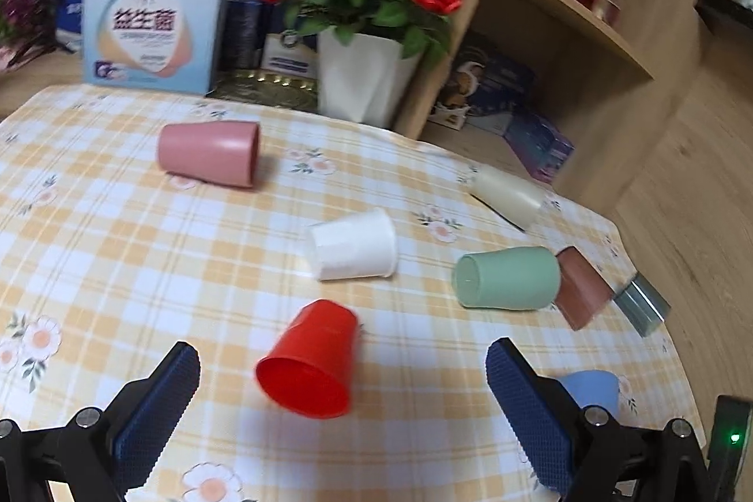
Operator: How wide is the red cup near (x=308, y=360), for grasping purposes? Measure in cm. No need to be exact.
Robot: 5 centimetres
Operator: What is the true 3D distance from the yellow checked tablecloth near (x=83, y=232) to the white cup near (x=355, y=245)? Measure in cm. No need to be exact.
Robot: 26 centimetres
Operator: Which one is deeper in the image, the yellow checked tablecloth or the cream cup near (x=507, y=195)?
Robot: the cream cup
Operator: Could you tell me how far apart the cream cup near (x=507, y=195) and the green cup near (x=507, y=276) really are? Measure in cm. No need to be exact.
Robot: 20 centimetres
